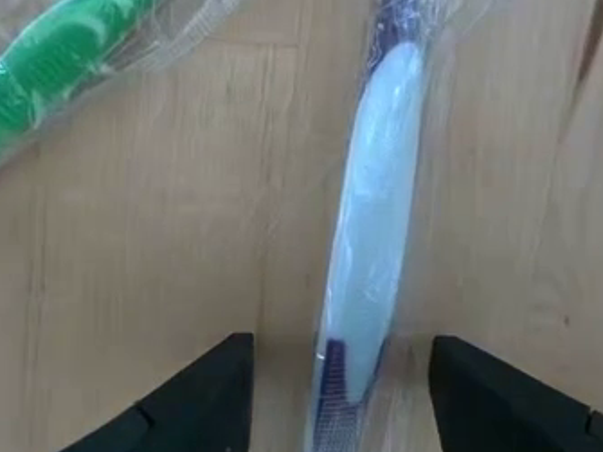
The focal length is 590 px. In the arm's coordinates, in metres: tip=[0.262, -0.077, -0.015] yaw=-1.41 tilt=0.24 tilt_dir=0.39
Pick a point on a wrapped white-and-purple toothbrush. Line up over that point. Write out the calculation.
Wrapped white-and-purple toothbrush: pixel (364, 271)
Where the gripper would land: (341, 359)
Offset right in the image ≈ 0.003 m
Offset up in the image ≈ 0.018 m
Image right, in the arm's axes = (cos(yaw), sin(yaw)) = (cos(-1.41), sin(-1.41)) = (0.160, -0.987)
Image up, in the arm's axes = (-sin(yaw), cos(yaw)) = (0.987, 0.160)
Move = offset right × image right + offset up × image up = 0.003 × (0.160, -0.987) + 0.018 × (0.987, 0.160) = (0.018, 0.000) m
Target = tip + move = (0.262, -0.077) + (0.018, 0.000) = (0.280, -0.077) m
Length of the move = √(0.018² + 0.000²) = 0.018 m
Already lined up (within 0.02 m)? 0.018 < 0.02, so yes
